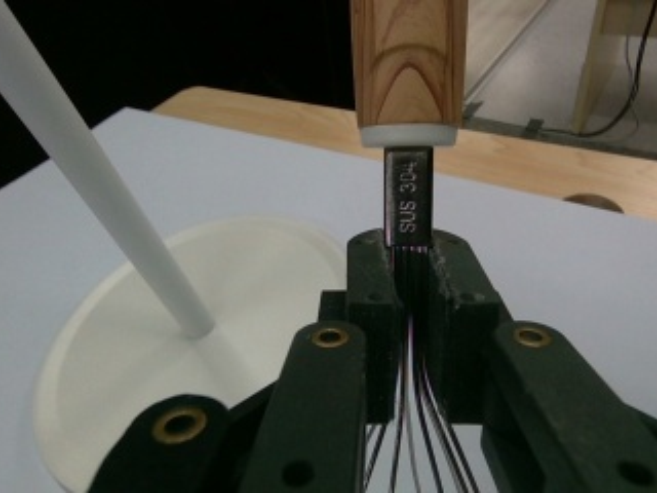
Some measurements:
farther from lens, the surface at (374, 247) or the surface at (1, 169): surface at (1, 169)
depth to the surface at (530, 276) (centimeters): 27.6
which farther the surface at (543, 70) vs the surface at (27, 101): surface at (543, 70)
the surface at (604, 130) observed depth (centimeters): 143.9
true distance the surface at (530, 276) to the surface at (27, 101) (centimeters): 27.2
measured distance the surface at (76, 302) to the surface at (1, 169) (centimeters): 95.3
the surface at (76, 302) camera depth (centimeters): 36.2
